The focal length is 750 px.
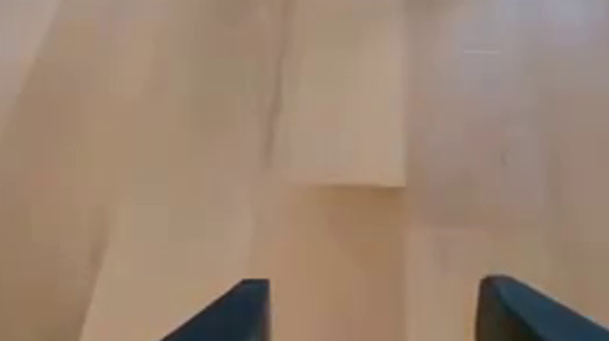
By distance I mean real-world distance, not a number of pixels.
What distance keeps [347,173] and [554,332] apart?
0.163 metres

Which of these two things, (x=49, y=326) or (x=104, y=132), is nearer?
(x=49, y=326)

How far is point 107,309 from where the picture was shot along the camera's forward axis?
0.217 meters

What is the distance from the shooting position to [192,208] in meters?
0.239

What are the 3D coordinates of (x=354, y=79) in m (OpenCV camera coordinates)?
(0.018, -0.033, 0.274)

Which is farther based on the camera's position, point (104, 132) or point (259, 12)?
point (259, 12)

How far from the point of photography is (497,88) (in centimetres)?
27.0

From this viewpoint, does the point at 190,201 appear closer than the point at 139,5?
Yes

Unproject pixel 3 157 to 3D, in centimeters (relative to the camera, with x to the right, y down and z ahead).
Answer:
(-10.4, -0.4, 25.4)

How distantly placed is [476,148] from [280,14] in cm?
9.7

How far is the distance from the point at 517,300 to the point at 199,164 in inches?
6.54

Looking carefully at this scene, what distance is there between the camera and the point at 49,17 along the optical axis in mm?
299

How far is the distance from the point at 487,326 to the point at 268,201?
5.66 inches

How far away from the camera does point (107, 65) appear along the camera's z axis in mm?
281

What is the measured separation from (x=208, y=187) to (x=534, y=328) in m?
0.168

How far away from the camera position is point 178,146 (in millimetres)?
256

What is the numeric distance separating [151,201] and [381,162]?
7.7cm

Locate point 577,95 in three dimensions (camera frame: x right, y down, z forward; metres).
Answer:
(0.096, -0.026, 0.267)

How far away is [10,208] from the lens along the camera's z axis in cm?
24.1

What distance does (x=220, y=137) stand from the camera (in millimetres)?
258

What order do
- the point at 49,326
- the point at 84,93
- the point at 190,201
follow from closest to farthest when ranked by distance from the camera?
1. the point at 49,326
2. the point at 190,201
3. the point at 84,93

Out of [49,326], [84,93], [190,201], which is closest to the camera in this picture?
[49,326]

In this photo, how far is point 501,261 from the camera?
0.738 ft
